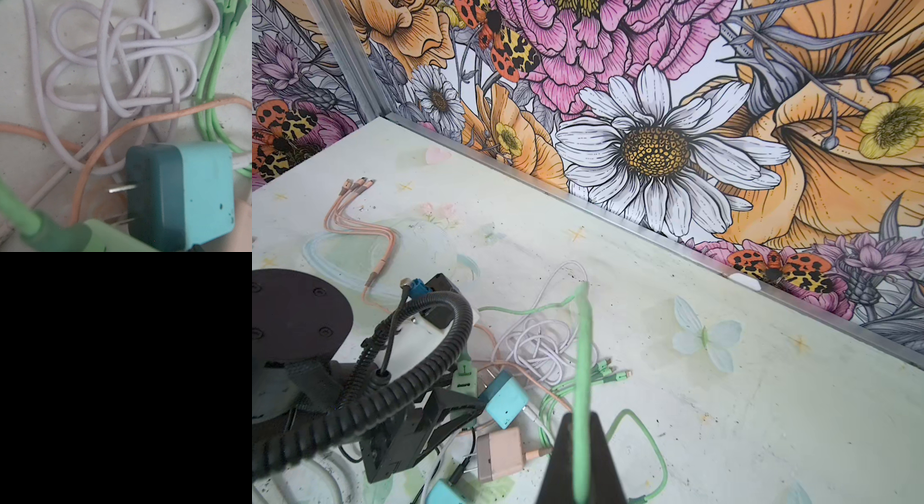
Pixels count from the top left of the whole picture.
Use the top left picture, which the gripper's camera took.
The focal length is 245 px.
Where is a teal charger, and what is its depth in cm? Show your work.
Position in the image: (194, 190)
Endpoints: (127, 200), (233, 196)
Apparent size = sqrt((233 - 127)**2 + (200 - 196)**2) = 106 px
True size ~ 4.8 cm
Depth = focal length * true size / apparent size = 245 * 4.8 / 106 = 11.1 cm
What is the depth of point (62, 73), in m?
0.133
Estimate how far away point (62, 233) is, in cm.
6.7
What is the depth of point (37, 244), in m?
0.063
